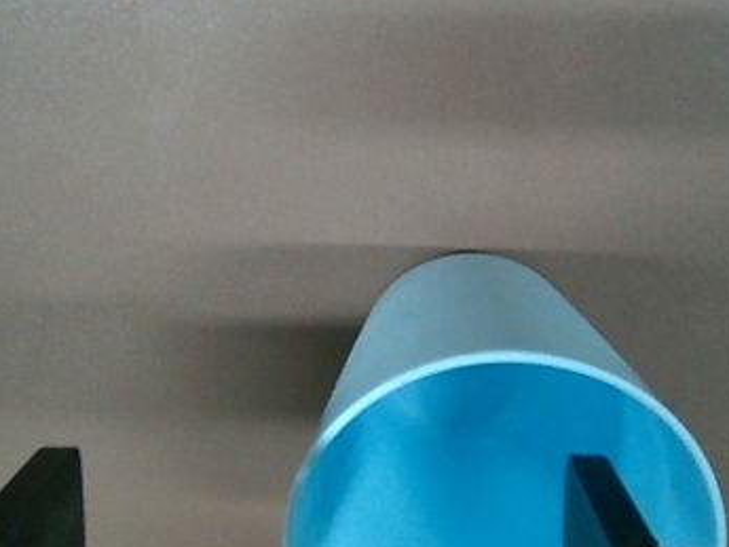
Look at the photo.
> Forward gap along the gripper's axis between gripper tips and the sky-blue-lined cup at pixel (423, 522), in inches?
1.1 inches
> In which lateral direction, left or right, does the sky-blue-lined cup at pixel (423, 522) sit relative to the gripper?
right
